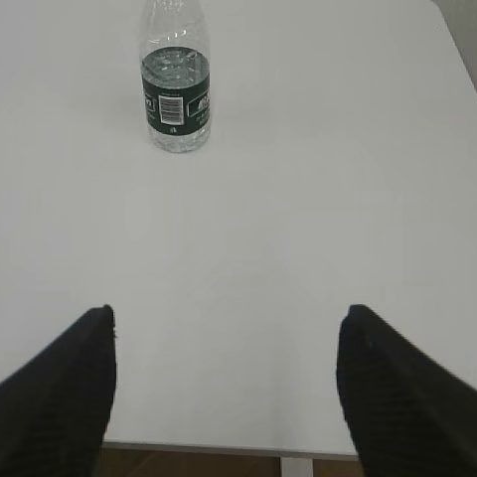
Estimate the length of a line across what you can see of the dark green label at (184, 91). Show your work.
True size ≈ 5.6 cm
Edge pixels: (144, 91), (208, 91)
Size in pixels = 208 - 144 = 64 px
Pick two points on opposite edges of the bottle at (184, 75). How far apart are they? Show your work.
True size ≈ 5.7 cm
Edge pixels: (143, 76), (209, 75)
Size in pixels = sqrt((209 - 143)^2 + (76 - 75)^2) = 66 px
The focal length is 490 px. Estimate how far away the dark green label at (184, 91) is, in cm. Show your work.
Distance = focal length * true size / size in pixels = 490 * 5.6 / 64 = 42.9 cm
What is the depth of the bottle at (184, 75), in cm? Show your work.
Distance = focal length * true size / size in pixels = 490 * 5.7 / 66 = 42.3 cm
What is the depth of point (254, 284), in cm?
38.4
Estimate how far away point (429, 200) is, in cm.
45.3
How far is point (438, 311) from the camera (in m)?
0.379
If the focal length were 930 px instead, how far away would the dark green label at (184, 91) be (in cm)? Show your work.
Distance = focal length * true size / size in pixels = 930 * 5.6 / 64 = 81.4 cm
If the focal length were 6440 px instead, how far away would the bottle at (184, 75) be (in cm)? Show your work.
Distance = focal length * true size / size in pixels = 6440 * 5.7 / 66 = 556.2 cm
